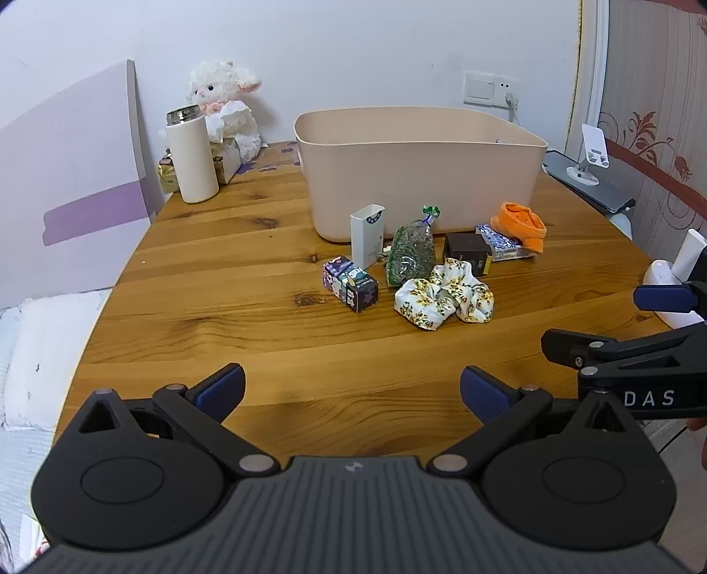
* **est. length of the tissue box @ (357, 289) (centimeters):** 5.8
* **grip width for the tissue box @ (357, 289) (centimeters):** 3.3
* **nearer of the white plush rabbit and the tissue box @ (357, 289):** tissue box
